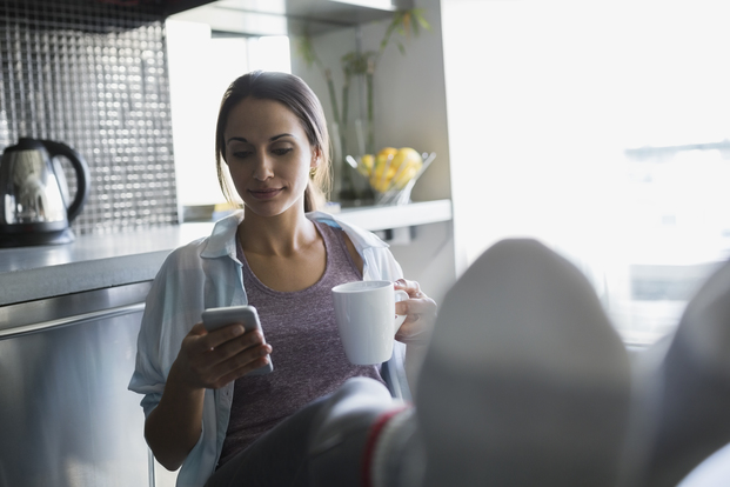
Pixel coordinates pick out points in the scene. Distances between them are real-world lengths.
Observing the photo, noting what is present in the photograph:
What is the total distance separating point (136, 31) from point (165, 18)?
0.11 metres

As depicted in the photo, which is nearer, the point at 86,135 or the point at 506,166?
the point at 86,135

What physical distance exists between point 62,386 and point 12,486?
6.7 inches

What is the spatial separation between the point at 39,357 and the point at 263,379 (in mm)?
434

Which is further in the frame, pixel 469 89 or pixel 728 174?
pixel 469 89

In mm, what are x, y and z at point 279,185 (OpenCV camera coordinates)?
(-127, -86, 1025)

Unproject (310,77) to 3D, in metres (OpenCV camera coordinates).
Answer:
(-0.19, -0.58, 2.41)

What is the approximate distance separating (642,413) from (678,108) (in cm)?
164

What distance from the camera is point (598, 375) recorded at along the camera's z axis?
46 centimetres

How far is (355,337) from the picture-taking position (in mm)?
849

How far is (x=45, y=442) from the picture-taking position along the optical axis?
45.6 inches

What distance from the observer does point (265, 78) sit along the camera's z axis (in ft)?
3.43

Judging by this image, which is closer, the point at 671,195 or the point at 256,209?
the point at 256,209

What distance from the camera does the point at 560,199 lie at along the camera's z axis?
2.09m

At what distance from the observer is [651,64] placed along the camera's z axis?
6.27 ft

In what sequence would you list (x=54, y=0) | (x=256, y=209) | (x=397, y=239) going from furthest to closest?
(x=397, y=239), (x=54, y=0), (x=256, y=209)

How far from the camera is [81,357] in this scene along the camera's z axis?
120cm

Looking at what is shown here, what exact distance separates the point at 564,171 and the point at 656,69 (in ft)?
1.23

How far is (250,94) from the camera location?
1.03 m

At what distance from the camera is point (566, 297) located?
0.47 meters

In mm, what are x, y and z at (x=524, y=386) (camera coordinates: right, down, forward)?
(106, 95, 459)

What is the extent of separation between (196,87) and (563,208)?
3.79 ft

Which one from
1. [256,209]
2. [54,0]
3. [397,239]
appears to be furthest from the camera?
[397,239]
